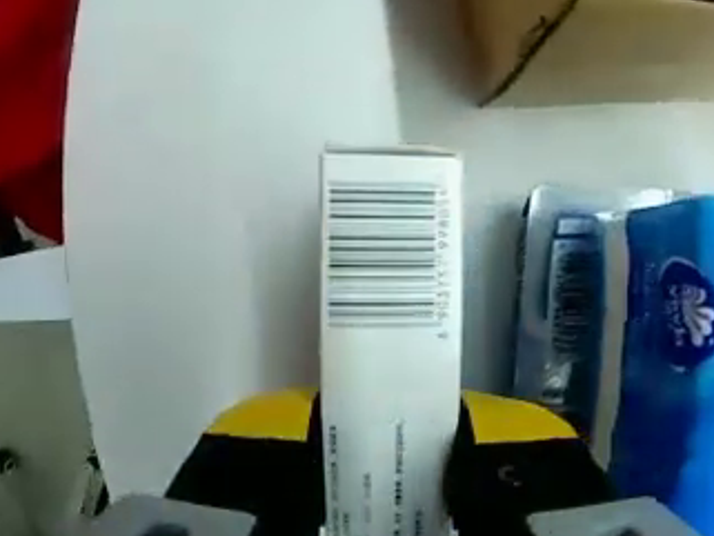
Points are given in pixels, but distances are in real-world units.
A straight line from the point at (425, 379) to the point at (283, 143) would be 11.4 centimeters long.
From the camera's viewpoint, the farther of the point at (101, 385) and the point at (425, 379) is the point at (101, 385).
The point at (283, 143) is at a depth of 17.2 centimeters.
